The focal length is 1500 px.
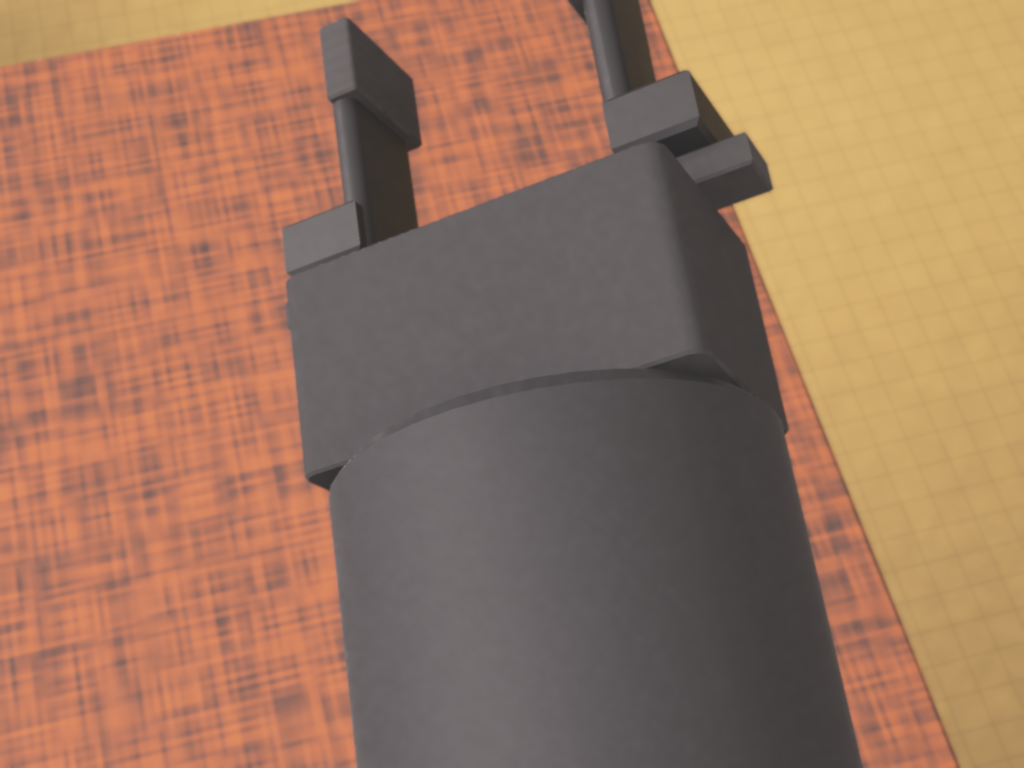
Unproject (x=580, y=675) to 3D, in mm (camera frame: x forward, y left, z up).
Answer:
(194, -9, -38)

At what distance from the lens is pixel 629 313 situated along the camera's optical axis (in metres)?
0.220

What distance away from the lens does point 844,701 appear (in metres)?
0.216

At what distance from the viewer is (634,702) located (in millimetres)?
193

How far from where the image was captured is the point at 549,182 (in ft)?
0.765

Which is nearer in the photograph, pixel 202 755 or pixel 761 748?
pixel 761 748

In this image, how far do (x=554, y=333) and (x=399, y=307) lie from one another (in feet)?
0.093

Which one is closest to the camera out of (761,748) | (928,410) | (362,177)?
(761,748)

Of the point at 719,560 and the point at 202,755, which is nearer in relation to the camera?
the point at 719,560

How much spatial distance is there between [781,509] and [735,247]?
5.6cm

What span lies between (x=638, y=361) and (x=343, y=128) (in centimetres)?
8.5

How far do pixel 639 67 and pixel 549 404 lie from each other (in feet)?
0.258

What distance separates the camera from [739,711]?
7.70 inches

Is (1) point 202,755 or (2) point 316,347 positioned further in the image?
(1) point 202,755

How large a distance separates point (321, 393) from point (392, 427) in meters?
0.024

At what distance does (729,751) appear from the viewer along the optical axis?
0.193m

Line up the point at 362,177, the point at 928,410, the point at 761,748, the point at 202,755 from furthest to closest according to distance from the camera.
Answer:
the point at 928,410 → the point at 202,755 → the point at 362,177 → the point at 761,748

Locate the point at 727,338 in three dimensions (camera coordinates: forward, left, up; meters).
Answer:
(0.228, -0.033, 0.007)

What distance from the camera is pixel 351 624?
0.222m

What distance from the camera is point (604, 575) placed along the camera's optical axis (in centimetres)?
19.9

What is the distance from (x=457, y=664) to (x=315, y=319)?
7.0 centimetres

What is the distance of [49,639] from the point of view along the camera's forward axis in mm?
495

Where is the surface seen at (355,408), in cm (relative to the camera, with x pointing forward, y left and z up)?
(23.7, 2.5, -0.4)
